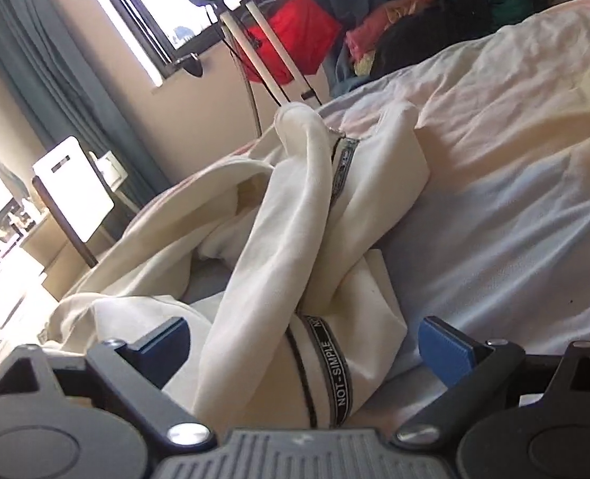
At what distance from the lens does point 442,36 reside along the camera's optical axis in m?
0.942

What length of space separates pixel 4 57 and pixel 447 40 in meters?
2.156

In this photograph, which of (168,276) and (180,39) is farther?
(180,39)

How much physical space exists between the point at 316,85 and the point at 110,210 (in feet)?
3.362

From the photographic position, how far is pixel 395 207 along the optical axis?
0.315m

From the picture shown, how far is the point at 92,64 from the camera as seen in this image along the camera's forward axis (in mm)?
1707

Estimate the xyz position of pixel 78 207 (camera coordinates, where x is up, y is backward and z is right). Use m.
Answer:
(0.120, -1.371, -0.845)

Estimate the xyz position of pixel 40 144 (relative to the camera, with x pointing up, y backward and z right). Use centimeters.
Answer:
(52.5, -184.4, -144.3)

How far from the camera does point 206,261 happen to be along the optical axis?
0.467 metres

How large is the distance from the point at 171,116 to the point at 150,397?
6.503 feet

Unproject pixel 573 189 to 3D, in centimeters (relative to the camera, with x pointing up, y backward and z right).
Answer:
(3.9, -25.9, 22.5)

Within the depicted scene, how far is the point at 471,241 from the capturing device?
28.2 cm

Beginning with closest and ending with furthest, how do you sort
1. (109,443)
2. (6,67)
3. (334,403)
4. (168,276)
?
(109,443) → (334,403) → (168,276) → (6,67)

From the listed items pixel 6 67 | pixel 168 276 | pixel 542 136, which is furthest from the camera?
pixel 6 67

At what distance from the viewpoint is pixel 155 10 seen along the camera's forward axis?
165.8 centimetres

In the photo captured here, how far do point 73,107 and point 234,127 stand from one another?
2.885 ft

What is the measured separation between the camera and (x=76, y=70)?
1.650 metres

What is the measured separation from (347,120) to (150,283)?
0.389m

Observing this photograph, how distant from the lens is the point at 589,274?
203 mm

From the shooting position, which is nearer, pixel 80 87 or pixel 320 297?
pixel 320 297

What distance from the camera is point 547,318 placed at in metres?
0.203

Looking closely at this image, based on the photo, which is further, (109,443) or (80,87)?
(80,87)

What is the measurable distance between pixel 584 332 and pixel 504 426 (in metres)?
0.182
